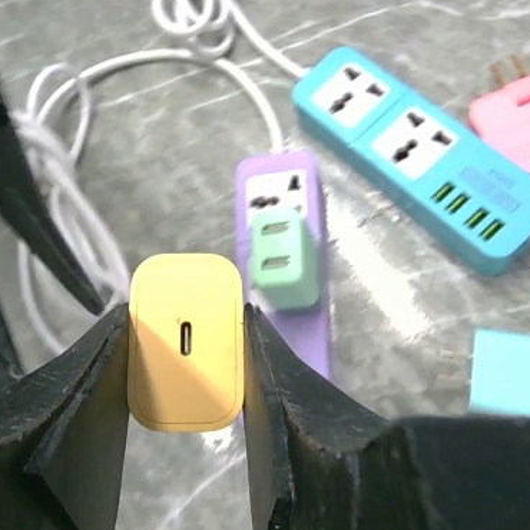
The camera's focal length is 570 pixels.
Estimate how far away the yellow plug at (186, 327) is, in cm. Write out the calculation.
Physical span ≈ 4.2 cm
Edge pixels: (186, 254), (186, 431)
Span in the image = 431 - 254 = 177 px
Depth = focal length · physical span / span in the image = 570 · 4.2 / 177 = 13.5 cm
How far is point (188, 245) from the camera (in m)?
0.37
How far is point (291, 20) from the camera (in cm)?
40.1
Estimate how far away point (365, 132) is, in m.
0.32
